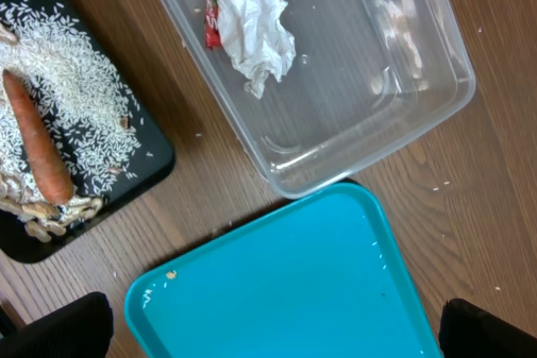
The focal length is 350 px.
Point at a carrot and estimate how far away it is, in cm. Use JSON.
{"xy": [48, 168], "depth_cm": 31.1}
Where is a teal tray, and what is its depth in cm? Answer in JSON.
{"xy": [287, 304], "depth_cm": 40.0}
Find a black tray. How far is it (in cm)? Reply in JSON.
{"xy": [27, 251], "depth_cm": 33.7}
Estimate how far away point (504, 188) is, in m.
0.413
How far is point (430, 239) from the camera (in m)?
0.413
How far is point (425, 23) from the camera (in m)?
0.356
